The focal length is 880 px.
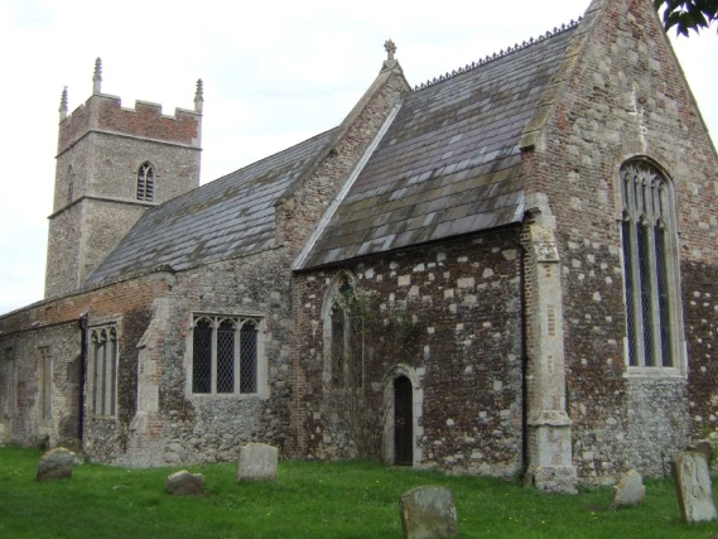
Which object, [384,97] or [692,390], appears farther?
[384,97]

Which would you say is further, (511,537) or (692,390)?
(692,390)

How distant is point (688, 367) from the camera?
55.2ft

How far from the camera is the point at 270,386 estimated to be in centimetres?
1940

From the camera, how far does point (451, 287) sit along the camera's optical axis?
15.9 meters

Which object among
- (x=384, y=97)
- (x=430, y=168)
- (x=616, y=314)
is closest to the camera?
(x=616, y=314)

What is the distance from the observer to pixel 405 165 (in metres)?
19.8

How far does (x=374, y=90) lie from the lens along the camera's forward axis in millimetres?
22425

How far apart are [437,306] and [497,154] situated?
3185mm

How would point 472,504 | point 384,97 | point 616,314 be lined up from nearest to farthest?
1. point 472,504
2. point 616,314
3. point 384,97

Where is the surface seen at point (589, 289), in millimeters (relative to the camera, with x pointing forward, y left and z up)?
(15421, -4056, -353)

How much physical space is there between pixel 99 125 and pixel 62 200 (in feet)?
14.7

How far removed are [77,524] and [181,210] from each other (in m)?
19.9

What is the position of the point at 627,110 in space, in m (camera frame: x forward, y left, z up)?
(16.98, -5.23, 3.09)

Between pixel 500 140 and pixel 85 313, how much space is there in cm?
1097

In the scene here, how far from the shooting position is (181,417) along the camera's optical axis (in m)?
18.1

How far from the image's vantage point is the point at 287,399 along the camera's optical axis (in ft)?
64.3

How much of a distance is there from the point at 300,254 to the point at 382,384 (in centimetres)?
426

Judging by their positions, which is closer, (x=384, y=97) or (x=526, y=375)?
(x=526, y=375)

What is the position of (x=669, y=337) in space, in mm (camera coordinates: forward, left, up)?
(16893, -5966, -1307)

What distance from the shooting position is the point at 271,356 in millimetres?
19492

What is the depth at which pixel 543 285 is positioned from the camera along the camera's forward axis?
14.3 m

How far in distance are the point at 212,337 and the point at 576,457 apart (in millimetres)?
8069
